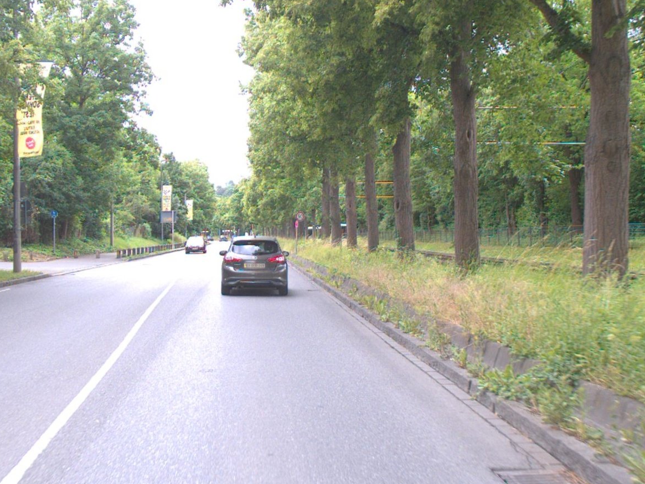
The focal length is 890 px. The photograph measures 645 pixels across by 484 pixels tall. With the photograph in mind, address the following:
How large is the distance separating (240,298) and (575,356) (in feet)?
50.0

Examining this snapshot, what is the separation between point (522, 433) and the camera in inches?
285

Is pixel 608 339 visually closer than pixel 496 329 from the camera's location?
Yes

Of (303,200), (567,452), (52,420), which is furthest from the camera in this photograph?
(303,200)

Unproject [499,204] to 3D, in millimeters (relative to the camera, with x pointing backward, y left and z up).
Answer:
(-70447, -13691, 2833)

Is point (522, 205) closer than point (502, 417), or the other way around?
point (502, 417)

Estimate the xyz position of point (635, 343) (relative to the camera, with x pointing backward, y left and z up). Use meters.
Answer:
(-6.86, -2.34, -0.72)

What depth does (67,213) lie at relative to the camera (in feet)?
189

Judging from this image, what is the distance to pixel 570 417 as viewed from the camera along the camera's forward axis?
686 centimetres

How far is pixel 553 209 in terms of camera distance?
56281 millimetres

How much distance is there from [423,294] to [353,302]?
5.92 meters

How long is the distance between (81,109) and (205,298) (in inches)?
1730

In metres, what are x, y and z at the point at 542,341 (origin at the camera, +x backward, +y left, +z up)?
(-8.83, -2.13, -0.92)

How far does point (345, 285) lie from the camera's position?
25.5m

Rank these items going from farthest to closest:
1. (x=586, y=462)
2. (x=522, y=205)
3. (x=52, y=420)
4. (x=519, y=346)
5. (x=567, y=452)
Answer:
(x=522, y=205)
(x=519, y=346)
(x=52, y=420)
(x=567, y=452)
(x=586, y=462)

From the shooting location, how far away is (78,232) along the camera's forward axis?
7011 centimetres

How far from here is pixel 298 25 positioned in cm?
1706

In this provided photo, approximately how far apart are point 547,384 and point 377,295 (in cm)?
1023

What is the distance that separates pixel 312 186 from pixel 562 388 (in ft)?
213

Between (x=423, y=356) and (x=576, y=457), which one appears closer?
(x=576, y=457)

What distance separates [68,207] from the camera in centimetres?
5720

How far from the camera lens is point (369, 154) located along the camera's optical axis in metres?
33.7

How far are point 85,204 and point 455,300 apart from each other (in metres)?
49.0
